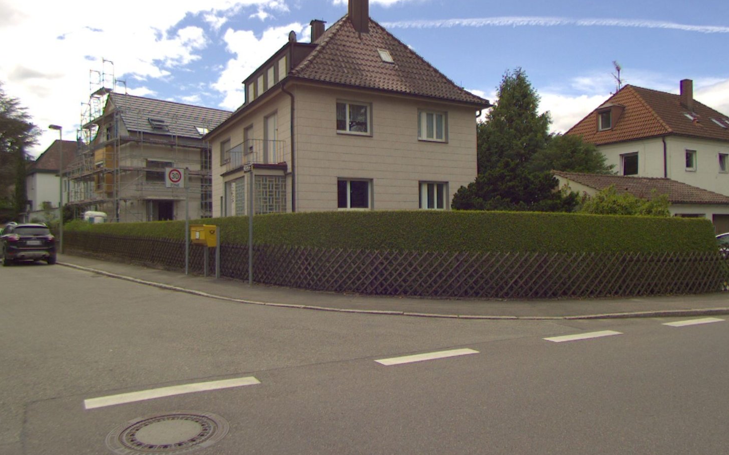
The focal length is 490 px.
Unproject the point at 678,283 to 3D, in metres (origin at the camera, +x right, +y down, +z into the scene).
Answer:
(7.24, 1.25, 11.98)

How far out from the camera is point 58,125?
24457 mm

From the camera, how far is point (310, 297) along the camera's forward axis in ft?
34.2

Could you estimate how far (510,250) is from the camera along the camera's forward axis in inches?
430

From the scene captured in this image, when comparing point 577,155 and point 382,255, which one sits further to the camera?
point 577,155

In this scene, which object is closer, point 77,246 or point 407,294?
point 407,294

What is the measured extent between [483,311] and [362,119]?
11805mm

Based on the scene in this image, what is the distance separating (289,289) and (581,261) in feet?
20.9

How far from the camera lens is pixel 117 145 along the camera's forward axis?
35750 mm

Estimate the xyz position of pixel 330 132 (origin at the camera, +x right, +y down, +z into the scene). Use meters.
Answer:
(-1.26, -3.37, 18.09)

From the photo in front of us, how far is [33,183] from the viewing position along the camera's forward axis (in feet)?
179

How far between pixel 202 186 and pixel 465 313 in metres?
32.8

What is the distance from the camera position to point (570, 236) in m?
11.4

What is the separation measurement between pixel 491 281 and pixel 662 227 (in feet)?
17.0

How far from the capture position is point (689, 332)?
25.6 ft

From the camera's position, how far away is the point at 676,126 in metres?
31.1

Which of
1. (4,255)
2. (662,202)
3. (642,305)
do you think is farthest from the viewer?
(4,255)

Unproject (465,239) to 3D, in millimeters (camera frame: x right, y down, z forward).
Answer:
(2158, 245, 10866)

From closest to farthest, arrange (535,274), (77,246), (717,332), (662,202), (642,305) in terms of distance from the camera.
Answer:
(717,332)
(642,305)
(535,274)
(662,202)
(77,246)

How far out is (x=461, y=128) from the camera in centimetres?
2146

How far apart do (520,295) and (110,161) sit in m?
34.2

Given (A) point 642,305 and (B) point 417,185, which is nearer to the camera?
(A) point 642,305

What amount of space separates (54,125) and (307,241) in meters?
19.9
